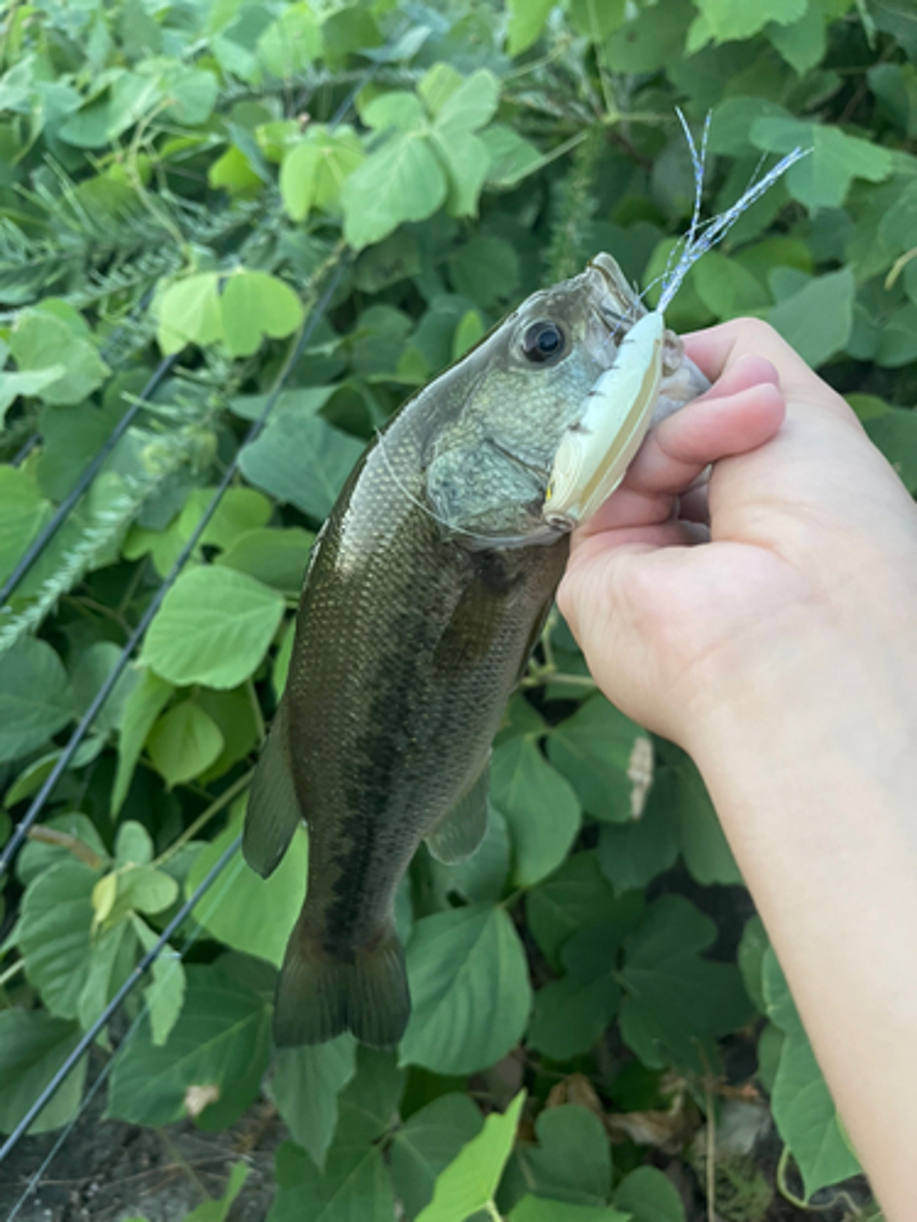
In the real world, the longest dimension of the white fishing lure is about 11 cm.
